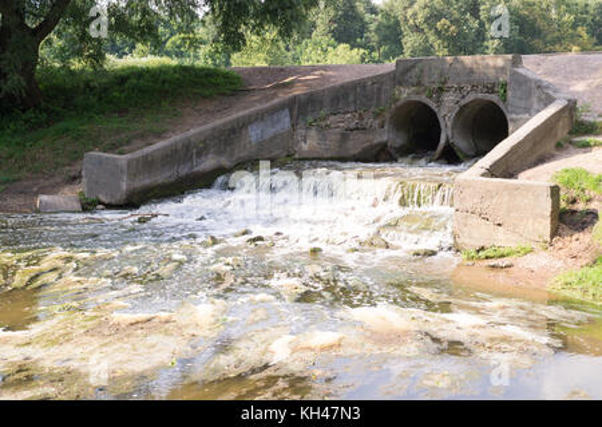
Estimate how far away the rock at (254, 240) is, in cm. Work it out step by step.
Edge pixels: (247, 242), (264, 237)
Physical size ≈ 30.3 cm
Size in the image = √((264 - 247)² + (242 - 237)²) = 18 px
Focal length ≈ 640 px
Depth = focal length · physical size / size in the image = 640 · 30.3 / 18 = 1077.3 cm
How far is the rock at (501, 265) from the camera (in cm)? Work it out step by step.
Edge pixels: (486, 264), (513, 265)
Physical size ≈ 37.4 cm
Size in the image = √((513 - 486)² + (265 - 264)²) = 27 px
Depth = focal length · physical size / size in the image = 640 · 37.4 / 27 = 886.5 cm
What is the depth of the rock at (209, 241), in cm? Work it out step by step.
Edge pixels: (201, 244), (217, 238)
Physical size ≈ 28.6 cm
Size in the image = √((217 - 201)² + (244 - 238)²) = 17 px
Depth = focal length · physical size / size in the image = 640 · 28.6 / 17 = 1076.7 cm
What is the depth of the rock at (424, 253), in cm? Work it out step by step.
Edge pixels: (412, 253), (437, 252)
Physical size ≈ 38.8 cm
Size in the image = √((437 - 412)² + (253 - 252)²) = 25 px
Depth = focal length · physical size / size in the image = 640 · 38.8 / 25 = 993.3 cm
